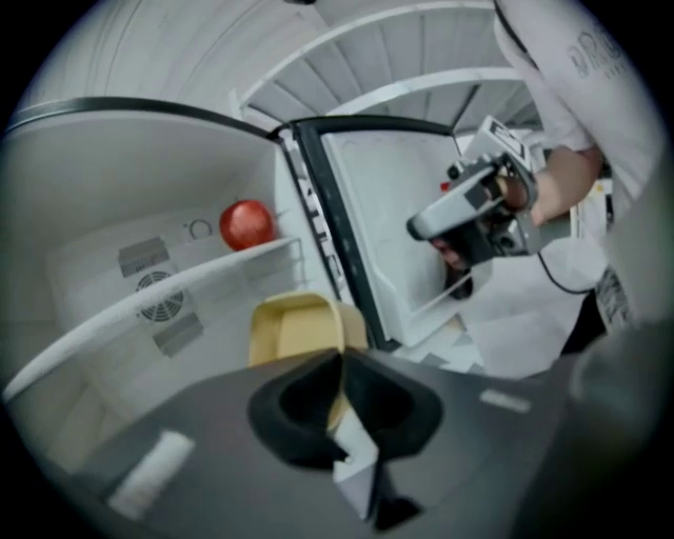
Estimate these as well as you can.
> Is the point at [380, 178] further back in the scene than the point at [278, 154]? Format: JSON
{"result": true}
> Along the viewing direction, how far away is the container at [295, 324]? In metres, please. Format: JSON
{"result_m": 0.167}
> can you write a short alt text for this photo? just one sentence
a round red fruit on a white shelf above a yellow container, with a person holding a device nearby.
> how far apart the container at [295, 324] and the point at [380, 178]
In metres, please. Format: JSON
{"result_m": 0.261}
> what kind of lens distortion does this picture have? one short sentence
it has a wide fisheye look with curved lines and dark corners.
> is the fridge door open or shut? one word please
open
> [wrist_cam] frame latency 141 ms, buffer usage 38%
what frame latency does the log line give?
141 ms
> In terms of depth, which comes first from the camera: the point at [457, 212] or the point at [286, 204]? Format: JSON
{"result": "point at [457, 212]"}
